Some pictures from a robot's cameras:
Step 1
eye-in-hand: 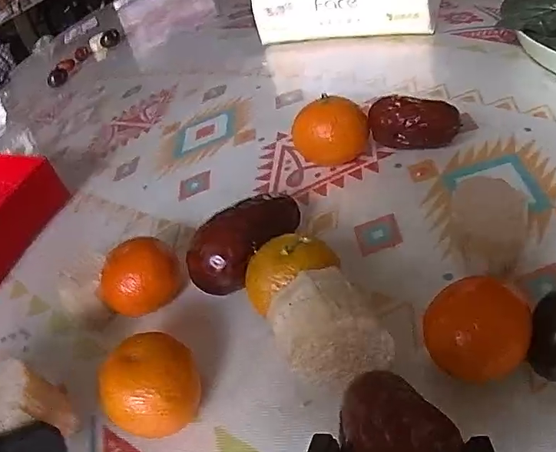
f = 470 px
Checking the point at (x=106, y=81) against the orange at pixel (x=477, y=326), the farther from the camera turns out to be the point at (x=106, y=81).
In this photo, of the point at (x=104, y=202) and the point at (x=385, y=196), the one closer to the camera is the point at (x=385, y=196).
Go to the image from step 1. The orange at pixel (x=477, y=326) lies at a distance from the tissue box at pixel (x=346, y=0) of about 29 cm.
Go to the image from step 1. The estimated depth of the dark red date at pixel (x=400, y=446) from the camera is 10 cm.
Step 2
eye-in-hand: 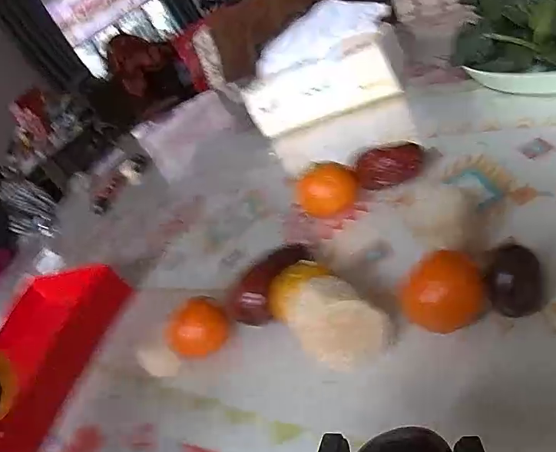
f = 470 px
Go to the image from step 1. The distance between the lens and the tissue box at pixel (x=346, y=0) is 33 cm.
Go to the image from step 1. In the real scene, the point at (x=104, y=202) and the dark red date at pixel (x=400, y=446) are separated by 24 cm, point to point.
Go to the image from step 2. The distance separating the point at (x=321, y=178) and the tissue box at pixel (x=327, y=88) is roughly 17 cm.
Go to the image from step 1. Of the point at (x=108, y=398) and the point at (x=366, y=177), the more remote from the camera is the point at (x=366, y=177).
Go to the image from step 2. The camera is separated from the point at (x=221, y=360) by 25 cm.
